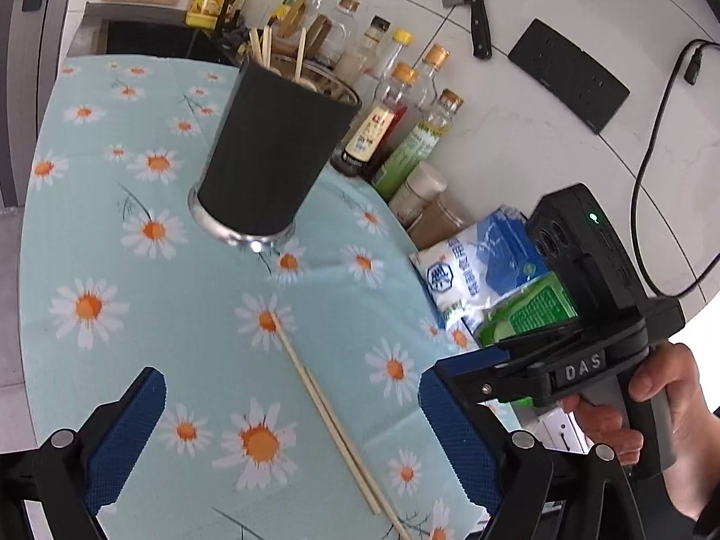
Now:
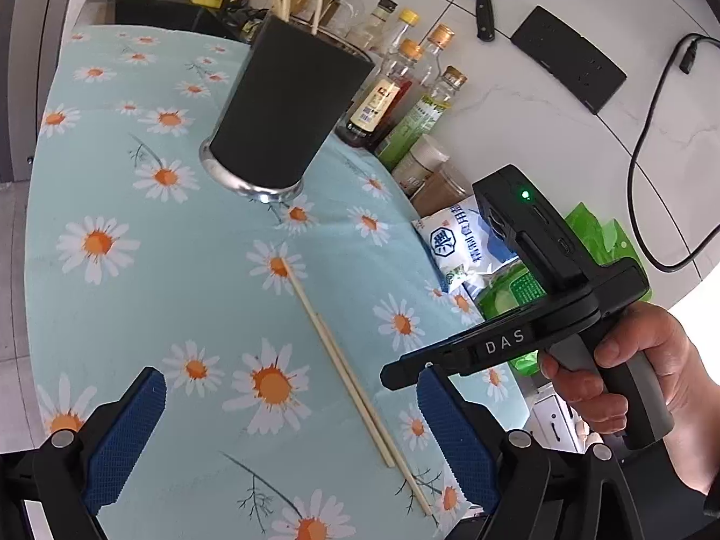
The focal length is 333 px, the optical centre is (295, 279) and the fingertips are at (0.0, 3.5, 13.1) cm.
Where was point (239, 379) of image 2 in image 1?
[227, 439]
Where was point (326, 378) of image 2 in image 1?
[314, 432]
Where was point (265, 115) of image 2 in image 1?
[249, 166]
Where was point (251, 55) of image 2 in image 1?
[231, 102]
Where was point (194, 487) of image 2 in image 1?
[187, 538]
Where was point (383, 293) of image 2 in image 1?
[375, 339]
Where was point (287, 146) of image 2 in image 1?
[274, 195]
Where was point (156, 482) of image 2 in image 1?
[152, 532]
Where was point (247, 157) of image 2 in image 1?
[235, 206]
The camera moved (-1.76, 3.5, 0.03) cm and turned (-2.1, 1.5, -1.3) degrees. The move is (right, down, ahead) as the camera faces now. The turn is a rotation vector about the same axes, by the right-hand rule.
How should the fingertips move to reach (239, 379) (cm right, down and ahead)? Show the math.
In image 1: (227, 439)
Lens distortion: too large to triangulate
Depth by eye: about 20.7 cm
Right of the camera: about -3.7 cm
Down from the camera: about 6.5 cm
From the fingertips = (right, down, depth) - fingertips = (-3.7, 6.5, 20.7) - (0.0, 3.5, 13.1) = (-3.7, 3.0, 7.6) cm
If I closed now, would that point be between the fingertips? no
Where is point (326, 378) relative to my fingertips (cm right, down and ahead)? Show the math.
In image 1: (314, 432)
Lens distortion: too large to triangulate
Depth by eye: about 23.8 cm
Right of the camera: about 2.3 cm
Down from the camera: about 7.3 cm
From the fingertips = (right, down, depth) - fingertips = (2.3, 7.3, 23.8) - (0.0, 3.5, 13.1) = (2.3, 3.8, 10.7) cm
If I closed now, would that point be between the fingertips? no
